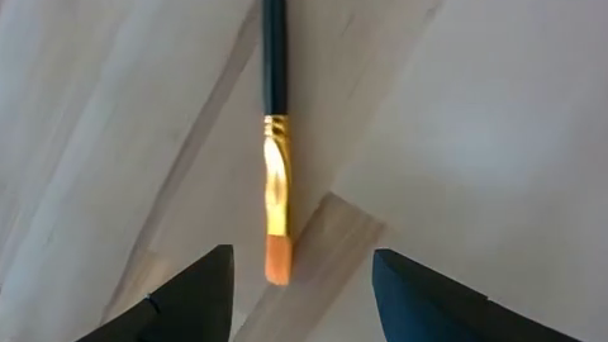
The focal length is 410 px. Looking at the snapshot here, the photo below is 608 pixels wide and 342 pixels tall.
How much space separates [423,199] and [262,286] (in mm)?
60

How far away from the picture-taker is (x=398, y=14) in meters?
0.128

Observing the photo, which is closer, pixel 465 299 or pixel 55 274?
pixel 465 299

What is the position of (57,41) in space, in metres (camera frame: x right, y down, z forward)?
(-0.086, -0.045, 0.137)

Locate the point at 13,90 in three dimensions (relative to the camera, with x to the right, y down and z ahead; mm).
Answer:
(-105, -29, 140)

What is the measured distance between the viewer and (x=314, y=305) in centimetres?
13.8

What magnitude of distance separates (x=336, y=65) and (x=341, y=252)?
0.060 metres

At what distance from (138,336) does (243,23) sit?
4.02 inches

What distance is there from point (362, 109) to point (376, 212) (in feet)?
0.107

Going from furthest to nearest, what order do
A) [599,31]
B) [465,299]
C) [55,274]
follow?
[55,274] > [599,31] > [465,299]

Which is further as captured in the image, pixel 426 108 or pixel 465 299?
pixel 426 108

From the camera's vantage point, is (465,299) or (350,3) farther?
(350,3)

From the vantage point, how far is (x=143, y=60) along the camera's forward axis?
0.135 meters

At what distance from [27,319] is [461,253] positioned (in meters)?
0.162

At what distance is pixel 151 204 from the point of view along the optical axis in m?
0.140

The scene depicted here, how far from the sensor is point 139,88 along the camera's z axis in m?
0.136

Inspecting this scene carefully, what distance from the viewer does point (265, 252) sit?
0.138 m

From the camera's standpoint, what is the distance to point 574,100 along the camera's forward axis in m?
0.126

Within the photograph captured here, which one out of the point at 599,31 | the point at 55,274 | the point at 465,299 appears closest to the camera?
the point at 465,299

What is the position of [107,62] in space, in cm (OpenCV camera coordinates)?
(-6.7, -3.7, 13.6)

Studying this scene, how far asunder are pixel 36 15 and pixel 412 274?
5.78 inches

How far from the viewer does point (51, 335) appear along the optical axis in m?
0.148

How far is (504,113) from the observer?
12.8 centimetres
